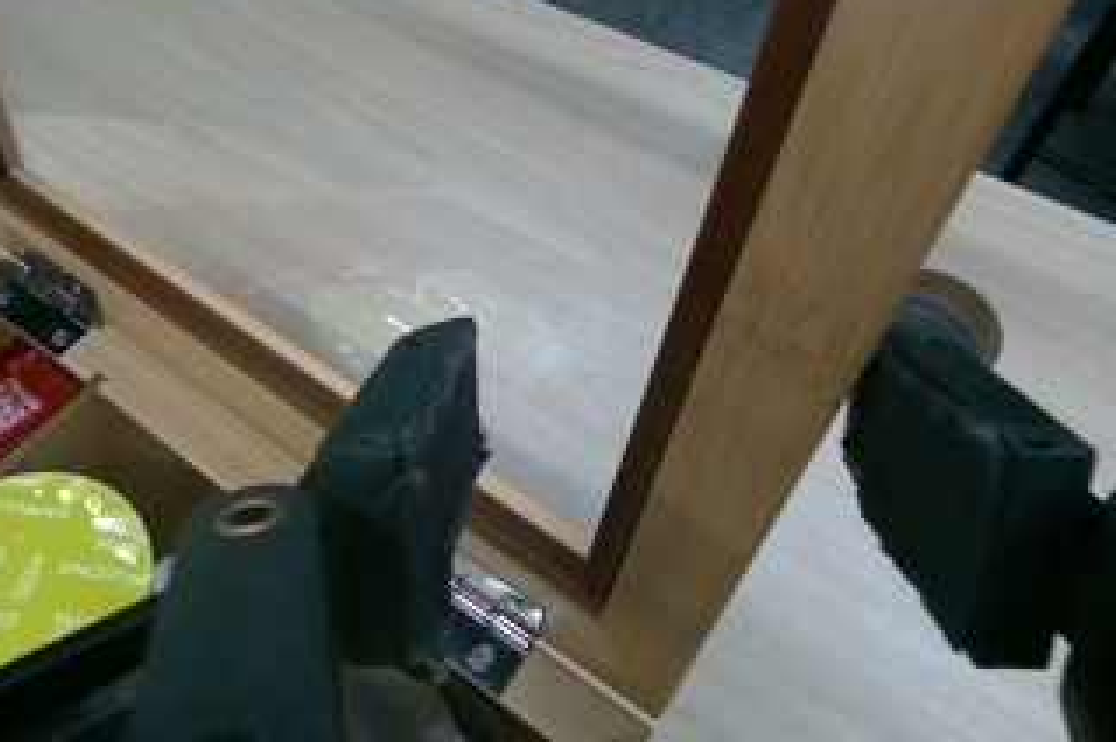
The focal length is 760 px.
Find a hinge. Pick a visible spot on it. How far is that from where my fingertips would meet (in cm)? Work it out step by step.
Where the fingertips would meet: pixel (657, 366), depth ≈ 11.2 cm
Hinge: pixel (498, 621), depth ≈ 15.3 cm
Ahead = object depth - fingertip depth = 15.3 - 11.2 = 4.1 cm
Right of the fingertips ≈ -2.9 cm
Down from the fingertips ≈ 5.4 cm
Total distance = sqrt(ahead^2 + right^2 + down^2) = sqrt(4.1^2 + (-2.9)^2 + 5.4^2) = 7.4 cm
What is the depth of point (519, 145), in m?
0.329
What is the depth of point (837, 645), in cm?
21.9
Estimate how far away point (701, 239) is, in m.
0.091
